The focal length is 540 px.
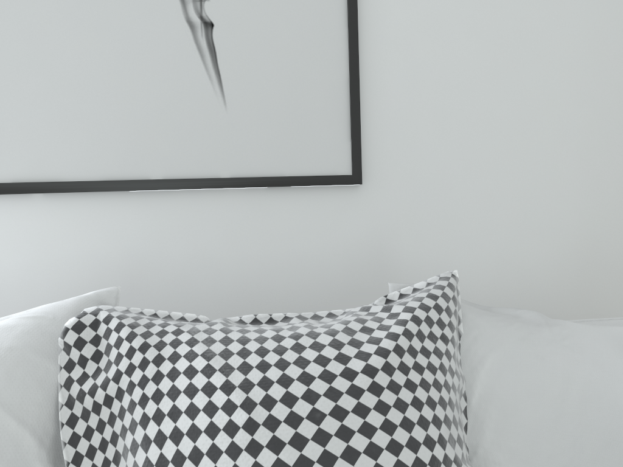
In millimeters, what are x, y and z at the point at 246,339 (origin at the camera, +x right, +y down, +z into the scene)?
(-79, 127, 648)

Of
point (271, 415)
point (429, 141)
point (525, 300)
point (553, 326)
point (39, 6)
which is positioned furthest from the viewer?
point (525, 300)

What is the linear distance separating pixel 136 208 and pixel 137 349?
43 cm

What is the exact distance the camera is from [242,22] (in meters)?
1.02

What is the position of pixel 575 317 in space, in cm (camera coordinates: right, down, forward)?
(62, 20, 126)

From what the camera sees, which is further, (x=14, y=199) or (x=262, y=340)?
(x=14, y=199)

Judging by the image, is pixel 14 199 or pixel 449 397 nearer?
pixel 449 397

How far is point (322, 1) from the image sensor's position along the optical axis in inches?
41.5

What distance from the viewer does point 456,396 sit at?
0.66 m

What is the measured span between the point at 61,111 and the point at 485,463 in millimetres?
871

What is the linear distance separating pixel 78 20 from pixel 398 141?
64cm

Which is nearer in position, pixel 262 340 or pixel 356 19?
pixel 262 340

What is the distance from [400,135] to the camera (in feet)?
3.68

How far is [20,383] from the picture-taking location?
23.5 inches

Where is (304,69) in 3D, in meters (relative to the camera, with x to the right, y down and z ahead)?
(-0.01, -0.32, 1.05)

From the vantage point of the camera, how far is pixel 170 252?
1.02m

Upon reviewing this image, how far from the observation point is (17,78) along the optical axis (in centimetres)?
93

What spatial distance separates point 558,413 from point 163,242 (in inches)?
27.9

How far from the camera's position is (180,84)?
100cm

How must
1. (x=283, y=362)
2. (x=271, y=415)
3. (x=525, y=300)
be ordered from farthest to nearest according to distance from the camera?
(x=525, y=300) → (x=283, y=362) → (x=271, y=415)

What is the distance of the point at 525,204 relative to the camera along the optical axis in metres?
1.21

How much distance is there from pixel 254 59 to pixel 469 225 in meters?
0.57

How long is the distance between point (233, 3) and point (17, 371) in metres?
0.74
